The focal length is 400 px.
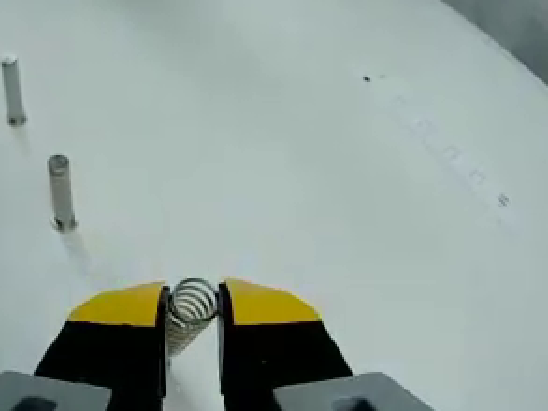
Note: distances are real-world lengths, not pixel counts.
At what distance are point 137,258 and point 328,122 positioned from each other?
0.739 feet

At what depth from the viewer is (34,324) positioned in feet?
0.587

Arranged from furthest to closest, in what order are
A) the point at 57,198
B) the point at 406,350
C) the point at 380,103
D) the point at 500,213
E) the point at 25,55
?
the point at 380,103 → the point at 500,213 → the point at 25,55 → the point at 406,350 → the point at 57,198

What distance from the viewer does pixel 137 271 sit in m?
0.222

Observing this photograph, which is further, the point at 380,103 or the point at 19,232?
the point at 380,103

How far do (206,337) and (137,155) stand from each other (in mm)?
138

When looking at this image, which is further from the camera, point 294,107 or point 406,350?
point 294,107

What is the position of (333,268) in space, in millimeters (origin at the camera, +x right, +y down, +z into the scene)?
(42, 44, 274)

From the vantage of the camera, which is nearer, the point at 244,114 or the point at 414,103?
the point at 244,114

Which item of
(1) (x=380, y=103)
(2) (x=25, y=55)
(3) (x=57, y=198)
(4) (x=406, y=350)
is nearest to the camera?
(3) (x=57, y=198)

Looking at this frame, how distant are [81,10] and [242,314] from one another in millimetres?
401

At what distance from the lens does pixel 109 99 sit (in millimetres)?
291

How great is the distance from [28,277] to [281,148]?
21.6cm

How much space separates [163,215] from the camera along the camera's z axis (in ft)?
0.820

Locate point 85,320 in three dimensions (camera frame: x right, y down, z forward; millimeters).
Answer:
(-43, 30, 85)

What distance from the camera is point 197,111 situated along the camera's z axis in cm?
32.0

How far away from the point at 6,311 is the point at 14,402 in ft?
0.520

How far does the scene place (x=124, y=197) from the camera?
0.811ft

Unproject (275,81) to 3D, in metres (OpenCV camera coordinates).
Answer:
(0.004, -0.123, 0.385)

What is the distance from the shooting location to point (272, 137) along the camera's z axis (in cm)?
33.1

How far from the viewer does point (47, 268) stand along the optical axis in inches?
7.84

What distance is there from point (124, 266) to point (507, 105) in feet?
2.087

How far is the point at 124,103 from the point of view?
0.295 metres
